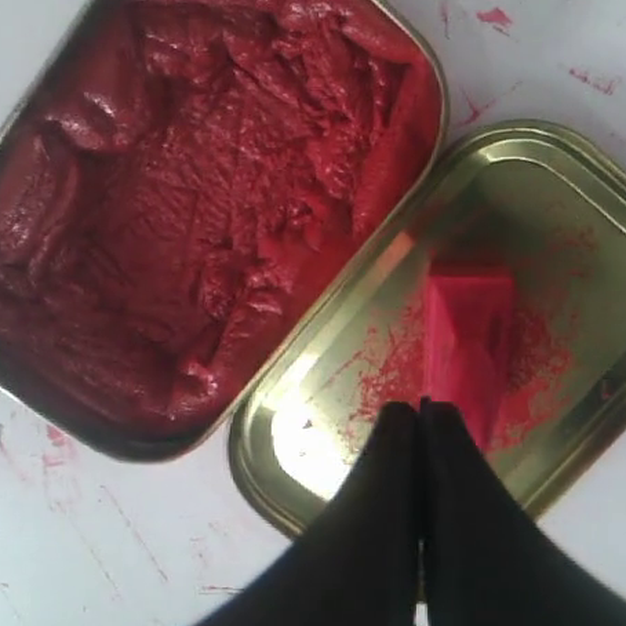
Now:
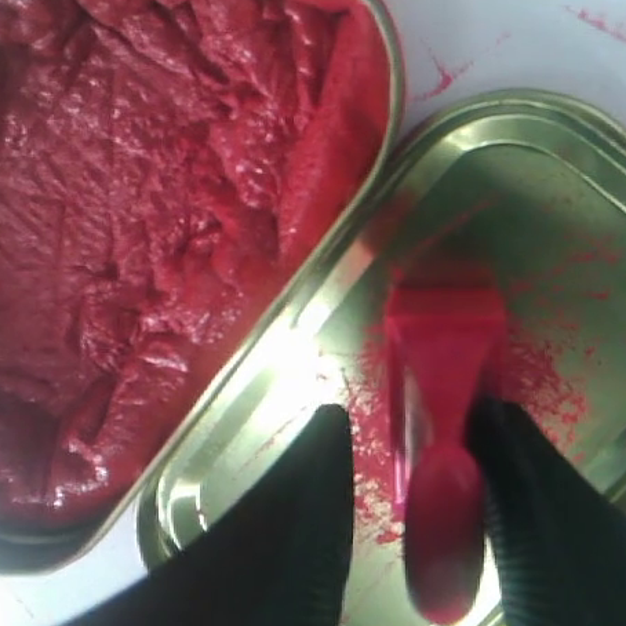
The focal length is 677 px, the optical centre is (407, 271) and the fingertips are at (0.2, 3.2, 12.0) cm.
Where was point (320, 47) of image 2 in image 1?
[391, 87]
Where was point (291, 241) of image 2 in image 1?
[362, 222]
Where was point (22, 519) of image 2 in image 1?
[149, 424]
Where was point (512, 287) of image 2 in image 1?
[518, 265]
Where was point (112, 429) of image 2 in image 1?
[224, 355]
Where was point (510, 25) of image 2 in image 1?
[522, 77]
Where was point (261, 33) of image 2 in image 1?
[352, 77]
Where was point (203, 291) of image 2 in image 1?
[297, 256]
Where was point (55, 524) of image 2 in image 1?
[173, 429]
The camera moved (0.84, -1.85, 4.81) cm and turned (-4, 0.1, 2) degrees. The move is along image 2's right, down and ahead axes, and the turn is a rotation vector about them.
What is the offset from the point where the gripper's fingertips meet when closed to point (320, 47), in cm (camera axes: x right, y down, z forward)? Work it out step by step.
Same point in image 1: (391, 87)
Lens distortion: small
Corrected for the turn = (391, 87) rotated by (4, -0.1, -2) degrees = (382, 36)
Disparity in x = 382 - 320 = 62 px
Pixels from centre = 382 - 407 = -25 px
Depth = (focal length * move right - pixels from centre * move ahead) / disparity = (677 * 0.84 - (-25) * 4.81) / 62 = (568.68 - (-120.25)) / 62 = 688.93 / 62 = 11.1 cm
Right of the camera = (x - centre x) * depth / focal length = (320 - 407) * 11.1 / 677 = -1.4 cm
Down from the camera = (y - centre y) * depth / focal length = (47 - 271) * 11.1 / 677 = -3.7 cm
Offset = (right, down, depth) - fingertips = (-1.4, -3.7, 11.1) - (0.2, 3.2, 12.0) = (-1.6, -6.9, -0.9) cm
Would closing now pinch that exact spot? no
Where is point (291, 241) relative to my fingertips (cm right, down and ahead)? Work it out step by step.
Same point in image 1: (362, 222)
Lens distortion: small
Corrected for the turn = (362, 222) rotated by (4, -0.1, -2) degrees = (358, 176)
Disparity in x = 358 - 291 = 67 px
Pixels from centre = 358 - 407 = -49 px
Depth = (focal length * move right - pixels from centre * move ahead) / disparity = (677 * 0.84 - (-49) * 4.81) / 67 = (568.68 - (-235.69)) / 67 = 804.37 / 67 = 12.0 cm
Right of the camera = (x - centre x) * depth / focal length = (291 - 407) * 12.0 / 677 = -2.1 cm
Down from the camera = (y - centre y) * depth / focal length = (241 - 271) * 12.0 / 677 = -0.5 cm
Offset = (right, down, depth) - fingertips = (-2.1, -0.5, 12.0) - (0.2, 3.2, 12.0) = (-2.3, -3.7, 0.0) cm
Would closing now pinch that exact spot? no
